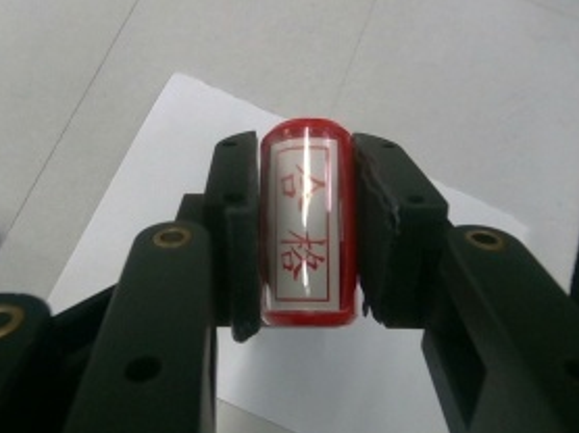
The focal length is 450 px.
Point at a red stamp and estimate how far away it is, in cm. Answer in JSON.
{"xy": [307, 223], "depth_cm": 10.1}
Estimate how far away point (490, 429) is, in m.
0.062
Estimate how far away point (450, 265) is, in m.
0.076
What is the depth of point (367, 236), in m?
0.097
